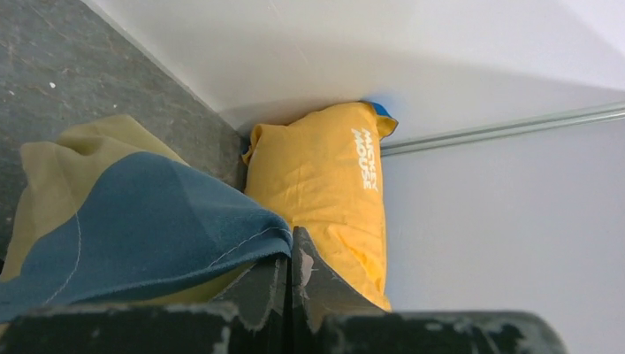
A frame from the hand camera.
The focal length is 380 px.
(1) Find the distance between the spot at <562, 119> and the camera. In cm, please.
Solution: 89.5 centimetres
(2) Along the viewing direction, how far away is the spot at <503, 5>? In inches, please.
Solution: 24.3 inches
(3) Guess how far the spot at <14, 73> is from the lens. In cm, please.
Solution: 42.8 centimetres
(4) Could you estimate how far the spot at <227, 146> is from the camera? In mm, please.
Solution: 854 millimetres
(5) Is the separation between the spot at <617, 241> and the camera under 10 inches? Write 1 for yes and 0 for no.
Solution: 0
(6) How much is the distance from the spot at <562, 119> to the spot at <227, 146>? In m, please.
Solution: 0.764 metres
